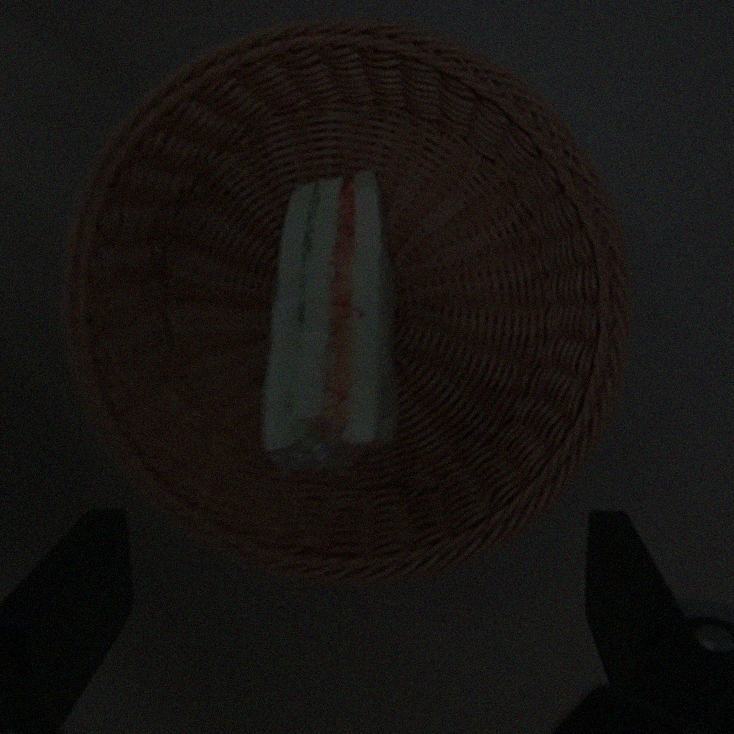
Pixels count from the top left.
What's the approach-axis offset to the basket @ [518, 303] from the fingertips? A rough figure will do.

10 in more.

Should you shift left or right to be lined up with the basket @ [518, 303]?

Right for the basket @ [518, 303].

